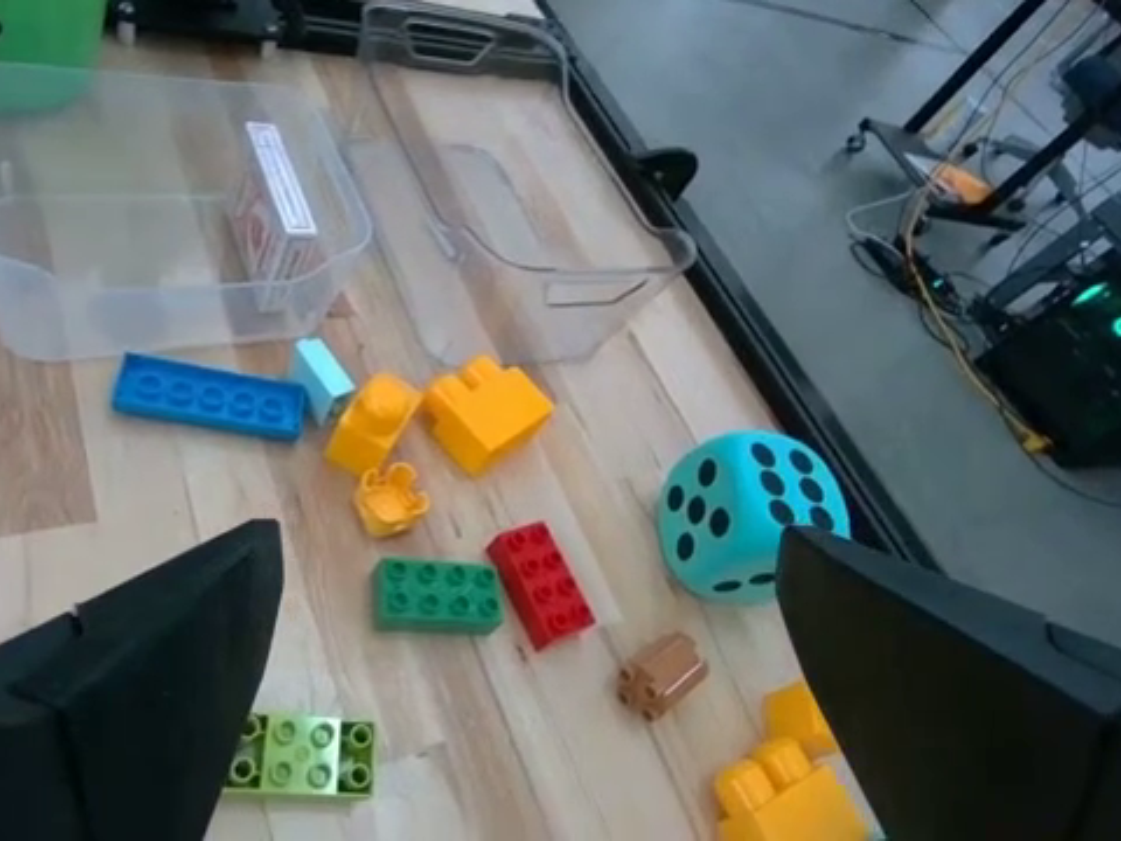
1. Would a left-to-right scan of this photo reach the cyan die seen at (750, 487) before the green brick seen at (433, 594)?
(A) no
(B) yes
A
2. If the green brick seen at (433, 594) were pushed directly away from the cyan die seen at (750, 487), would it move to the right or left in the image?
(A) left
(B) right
A
